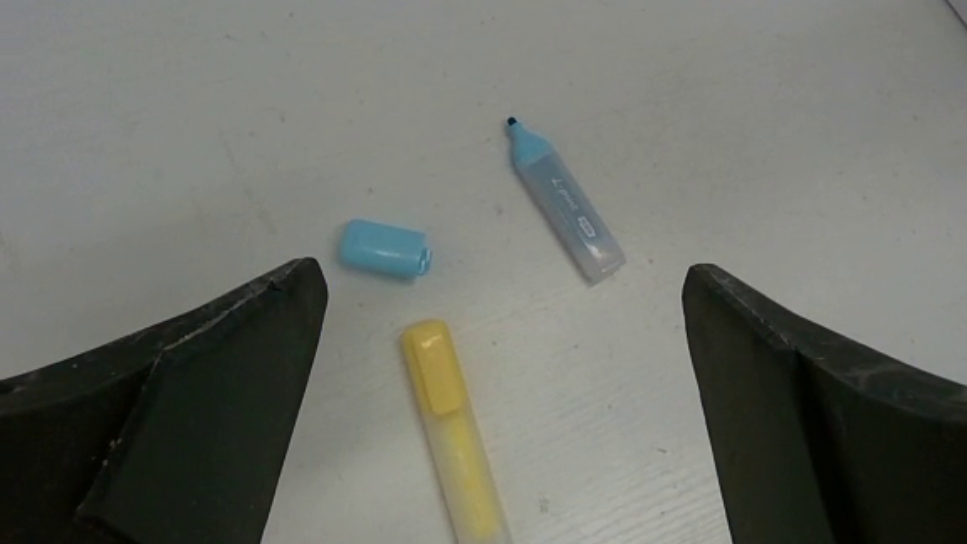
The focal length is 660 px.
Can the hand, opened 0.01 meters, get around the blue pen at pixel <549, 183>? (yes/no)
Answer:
no
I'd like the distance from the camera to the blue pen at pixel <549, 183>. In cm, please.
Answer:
35.9 centimeters
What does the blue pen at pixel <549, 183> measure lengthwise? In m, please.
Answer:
0.104 meters
